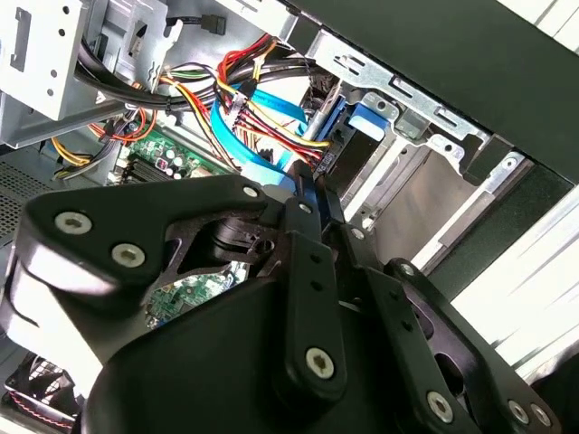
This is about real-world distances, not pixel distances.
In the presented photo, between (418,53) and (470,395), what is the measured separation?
11.4 cm

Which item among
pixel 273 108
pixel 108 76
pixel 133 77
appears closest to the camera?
pixel 273 108

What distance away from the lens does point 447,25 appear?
0.127 metres

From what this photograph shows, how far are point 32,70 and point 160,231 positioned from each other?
15.0 cm

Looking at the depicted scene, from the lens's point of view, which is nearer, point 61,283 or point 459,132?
point 61,283

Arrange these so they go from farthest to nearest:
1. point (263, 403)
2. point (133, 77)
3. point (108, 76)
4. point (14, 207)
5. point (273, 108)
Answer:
1. point (14, 207)
2. point (133, 77)
3. point (108, 76)
4. point (273, 108)
5. point (263, 403)

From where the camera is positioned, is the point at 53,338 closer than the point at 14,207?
Yes

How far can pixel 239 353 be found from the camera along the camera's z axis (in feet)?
0.224

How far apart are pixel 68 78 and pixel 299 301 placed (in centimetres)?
16.7

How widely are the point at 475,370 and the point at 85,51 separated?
0.240 meters

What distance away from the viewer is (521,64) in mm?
129

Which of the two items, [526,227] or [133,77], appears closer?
[526,227]

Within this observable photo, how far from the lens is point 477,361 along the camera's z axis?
93 millimetres

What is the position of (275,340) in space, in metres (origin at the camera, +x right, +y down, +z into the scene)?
(-0.003, 0.025, 0.072)

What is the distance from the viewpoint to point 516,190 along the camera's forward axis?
0.488ft

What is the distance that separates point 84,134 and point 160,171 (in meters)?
0.090

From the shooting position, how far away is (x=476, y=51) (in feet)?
0.424

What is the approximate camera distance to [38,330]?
0.074m

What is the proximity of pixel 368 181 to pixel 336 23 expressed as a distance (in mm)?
74

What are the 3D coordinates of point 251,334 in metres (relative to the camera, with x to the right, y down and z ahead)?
(-0.008, 0.025, 0.073)

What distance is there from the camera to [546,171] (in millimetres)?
143

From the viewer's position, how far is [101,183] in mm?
377

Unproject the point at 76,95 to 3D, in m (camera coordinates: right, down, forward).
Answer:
(-0.145, -0.082, 0.241)
